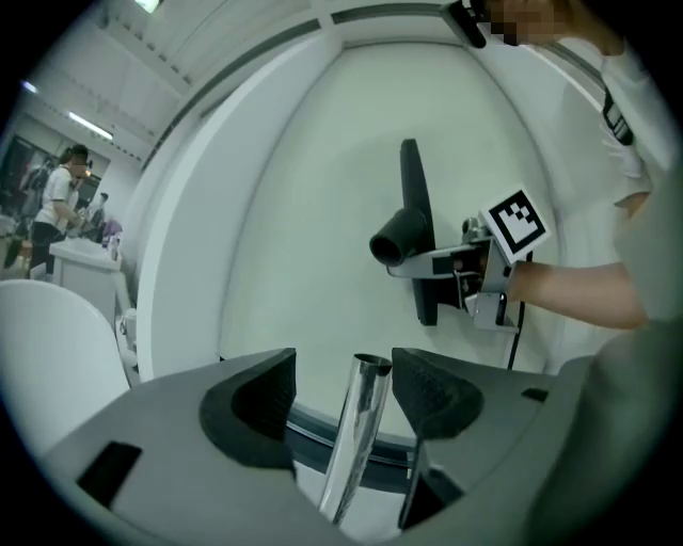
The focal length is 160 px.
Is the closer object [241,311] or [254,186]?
[241,311]

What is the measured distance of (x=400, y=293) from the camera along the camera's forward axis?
0.821 ft

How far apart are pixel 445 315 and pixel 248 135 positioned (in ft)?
2.119

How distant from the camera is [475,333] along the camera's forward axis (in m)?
0.204

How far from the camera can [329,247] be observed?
30.0 cm

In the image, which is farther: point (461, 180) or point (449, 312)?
point (461, 180)

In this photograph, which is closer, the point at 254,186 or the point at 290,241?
the point at 290,241

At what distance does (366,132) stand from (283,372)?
0.488m

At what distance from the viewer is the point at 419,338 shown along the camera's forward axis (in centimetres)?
22.8

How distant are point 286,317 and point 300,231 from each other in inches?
6.93

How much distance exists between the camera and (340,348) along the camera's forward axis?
0.259 m

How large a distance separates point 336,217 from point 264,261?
0.617 feet

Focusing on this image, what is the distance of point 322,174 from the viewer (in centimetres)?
33.9

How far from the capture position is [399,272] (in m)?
0.189

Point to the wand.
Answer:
(359, 427)

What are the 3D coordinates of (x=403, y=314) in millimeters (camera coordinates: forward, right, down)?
(243, 97, 68)

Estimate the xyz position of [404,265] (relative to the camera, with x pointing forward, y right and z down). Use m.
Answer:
(0.183, 0.074, -0.008)

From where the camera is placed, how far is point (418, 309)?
0.207 m
